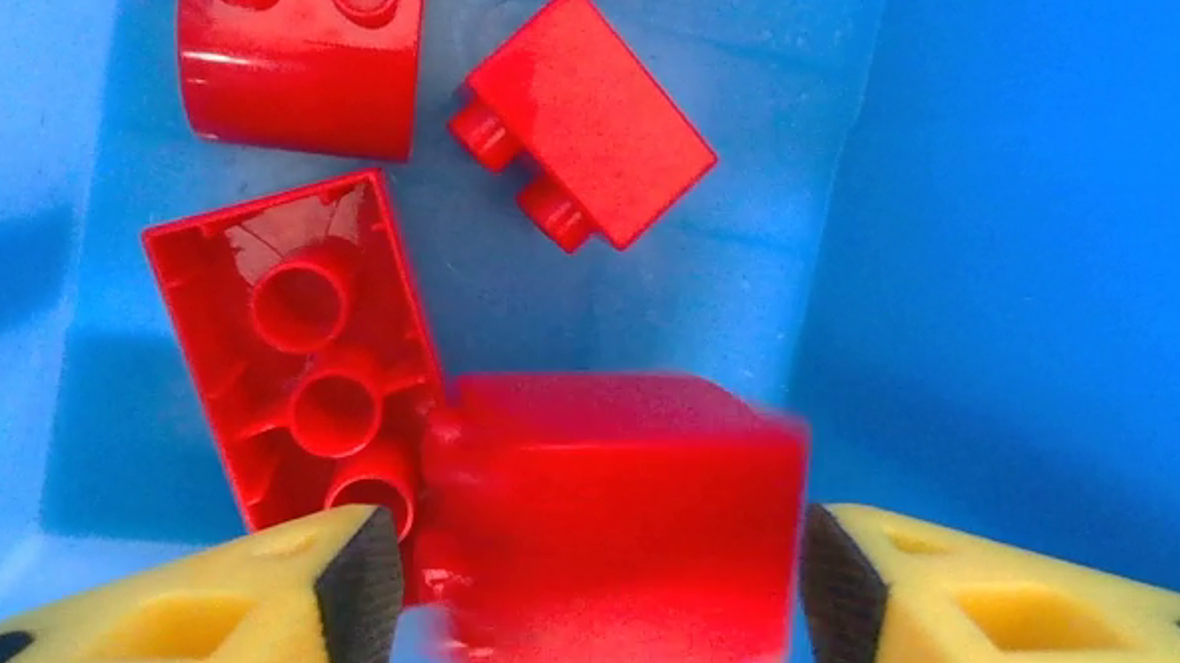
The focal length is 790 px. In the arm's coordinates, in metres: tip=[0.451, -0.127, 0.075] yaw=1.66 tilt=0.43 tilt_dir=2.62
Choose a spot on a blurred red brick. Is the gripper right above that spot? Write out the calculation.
Blurred red brick: pixel (605, 536)
Where the gripper would land: (600, 546)
Gap right in the picture ≈ 0.000 m
Gap up in the picture ≈ 0.003 m
Picture right, in the arm's axes = (cos(yaw), sin(yaw)) = (cos(1.66), sin(1.66)) = (-0.089, 0.996)
Picture up, in the arm's axes = (-sin(yaw), cos(yaw)) = (-0.996, -0.089)
Move = gap right · picture right + gap up · picture up = 0.000 · (-0.089, 0.996) + 0.003 · (-0.996, -0.089) = (-0.003, 0.000) m
Target = tip + move = (0.451, -0.127) + (-0.003, 0.000) = (0.448, -0.127) m
Length of the move = √((-0.003)² + 0.000²) = 0.003 m
Lined up (within 0.02 m)? 0.003 < 0.02, so yes
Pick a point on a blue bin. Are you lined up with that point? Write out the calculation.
Blue bin: pixel (1045, 168)
Where the gripper would land: (600, 546)
Gap right in the picture ≈ 0.060 m
Gap up in the picture ≈ 0.045 m
Picture right, in the arm's axes = (cos(yaw), sin(yaw)) = (cos(1.66), sin(1.66)) = (-0.089, 0.996)
Picture up, in the arm's axes = (-sin(yaw), cos(yaw)) = (-0.996, -0.089)
Move = gap right · picture right + gap up · picture up = 0.060 · (-0.089, 0.996) + 0.045 · (-0.996, -0.089) = (-0.050, 0.056) m
Target = tip + move = (0.451, -0.127) + (-0.050, 0.056) = (0.401, -0.071) m
Length of the move = √((-0.050)² + 0.056²) = 0.075 m
Lined up (within 0.02 m)? 0.075 ≥ 0.02, so no
